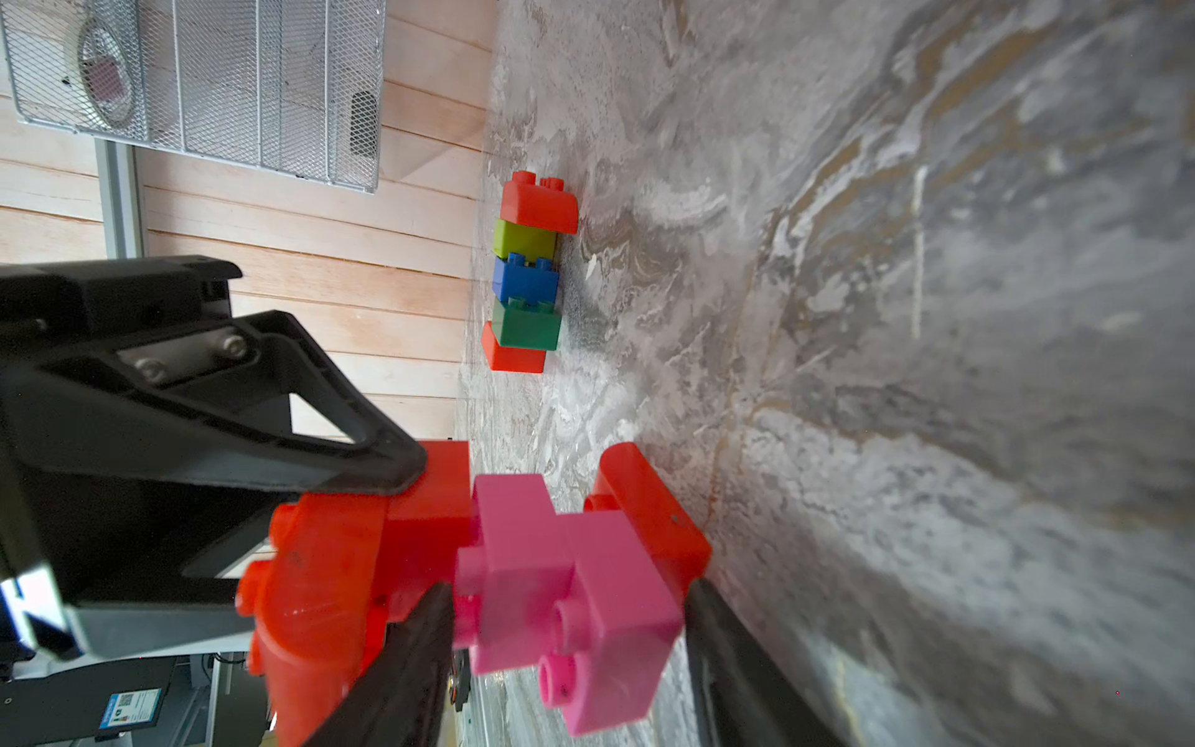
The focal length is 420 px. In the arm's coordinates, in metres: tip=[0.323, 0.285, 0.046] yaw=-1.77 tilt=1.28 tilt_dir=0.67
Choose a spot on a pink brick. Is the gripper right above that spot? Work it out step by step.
Pink brick: at (620, 618)
Spot straight below the gripper: (576, 606)
Error right in the picture ~ 0.014 m
Error up in the picture ~ 0.002 m
Picture right, in the arm's axes = (cos(yaw), sin(yaw)) = (cos(-1.77), sin(-1.77)) = (-0.198, -0.980)
Picture up, in the arm's axes = (-sin(yaw), cos(yaw)) = (0.980, -0.198)
Move = error right * picture right + error up * picture up = 0.014 * (-0.198, -0.980) + 0.002 * (0.980, -0.198) = (-0.001, -0.014) m
Target = tip + move = (0.323, 0.285) + (-0.001, -0.014) = (0.322, 0.271) m
Distance to move = sqrt((-0.001)**2 + (-0.014)**2) = 0.014 m
Lined up (within 0.02 m)? 0.014 < 0.02, so yes
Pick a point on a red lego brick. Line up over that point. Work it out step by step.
Red lego brick: at (537, 206)
Spot straight below the gripper: (576, 606)
Error right in the picture ~ -0.087 m
Error up in the picture ~ 0.146 m
Picture right, in the arm's axes = (cos(yaw), sin(yaw)) = (cos(-1.77), sin(-1.77)) = (-0.198, -0.980)
Picture up, in the arm's axes = (-sin(yaw), cos(yaw)) = (0.980, -0.198)
Move = error right * picture right + error up * picture up = -0.087 * (-0.198, -0.980) + 0.146 * (0.980, -0.198) = (0.160, 0.056) m
Target = tip + move = (0.323, 0.285) + (0.160, 0.056) = (0.483, 0.341) m
Distance to move = sqrt(0.160**2 + 0.056**2) = 0.170 m
Lined up to begin with (within 0.02 m)? 0.170 >= 0.02, so no
